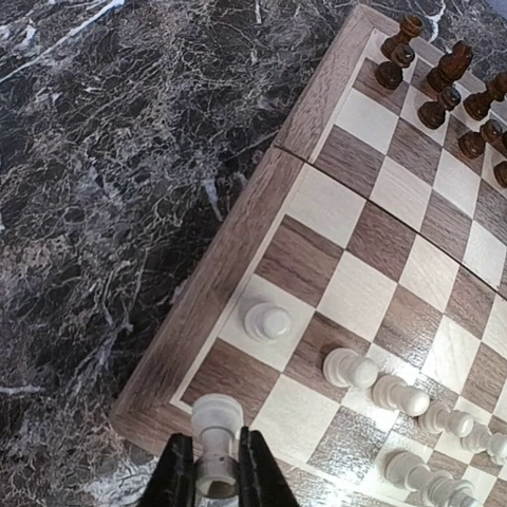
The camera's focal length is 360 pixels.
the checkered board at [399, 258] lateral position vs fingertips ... right: 8.6 cm
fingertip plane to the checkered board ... 7.6 cm
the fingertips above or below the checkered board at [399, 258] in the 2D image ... below
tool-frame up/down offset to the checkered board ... up: 2.4 cm
